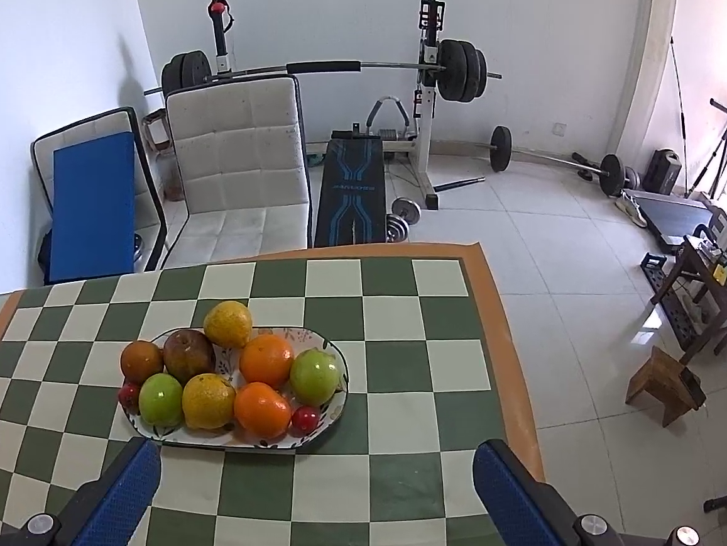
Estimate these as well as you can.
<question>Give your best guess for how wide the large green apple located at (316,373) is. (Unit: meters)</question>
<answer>0.053 m</answer>
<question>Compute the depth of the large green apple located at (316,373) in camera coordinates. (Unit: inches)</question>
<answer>16.1 in</answer>
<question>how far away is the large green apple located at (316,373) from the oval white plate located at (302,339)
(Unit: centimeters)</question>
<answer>8.0 cm</answer>
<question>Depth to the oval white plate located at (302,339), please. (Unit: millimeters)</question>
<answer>480 mm</answer>
